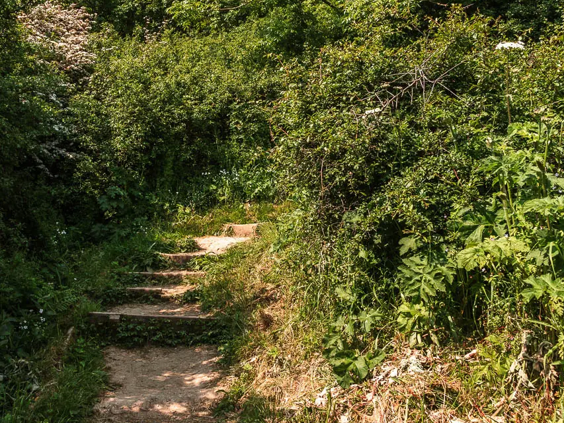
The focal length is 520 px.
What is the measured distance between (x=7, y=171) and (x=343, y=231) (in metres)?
4.08

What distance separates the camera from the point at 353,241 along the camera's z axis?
395 centimetres

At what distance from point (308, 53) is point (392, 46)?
3133mm

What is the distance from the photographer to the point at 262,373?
4.39 meters

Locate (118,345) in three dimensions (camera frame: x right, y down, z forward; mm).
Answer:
(-1709, 1400, 5454)

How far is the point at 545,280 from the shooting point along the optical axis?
2811 mm

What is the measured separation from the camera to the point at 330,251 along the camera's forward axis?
14.1ft

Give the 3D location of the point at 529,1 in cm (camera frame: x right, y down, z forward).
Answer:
(506, -428, 1055)

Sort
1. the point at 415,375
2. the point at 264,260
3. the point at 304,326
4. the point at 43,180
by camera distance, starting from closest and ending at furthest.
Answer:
the point at 415,375
the point at 304,326
the point at 264,260
the point at 43,180

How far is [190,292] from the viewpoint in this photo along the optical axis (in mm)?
6078

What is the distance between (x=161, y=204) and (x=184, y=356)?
342cm

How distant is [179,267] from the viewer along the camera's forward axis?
6.85 metres

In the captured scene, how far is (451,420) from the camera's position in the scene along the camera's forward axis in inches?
123

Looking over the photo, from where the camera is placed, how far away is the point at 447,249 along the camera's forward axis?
11.9ft

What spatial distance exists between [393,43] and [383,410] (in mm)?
3731

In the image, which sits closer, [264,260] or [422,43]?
[422,43]

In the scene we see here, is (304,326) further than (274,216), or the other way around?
(274,216)

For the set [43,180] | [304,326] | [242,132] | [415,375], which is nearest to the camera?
[415,375]

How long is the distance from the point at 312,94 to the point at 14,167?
4489 millimetres

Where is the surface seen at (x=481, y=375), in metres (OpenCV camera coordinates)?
(1.23, 1.01, 3.22)

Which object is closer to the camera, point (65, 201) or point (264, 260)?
point (264, 260)

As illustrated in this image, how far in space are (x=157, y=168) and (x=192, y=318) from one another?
12.7 ft

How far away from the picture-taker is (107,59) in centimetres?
994
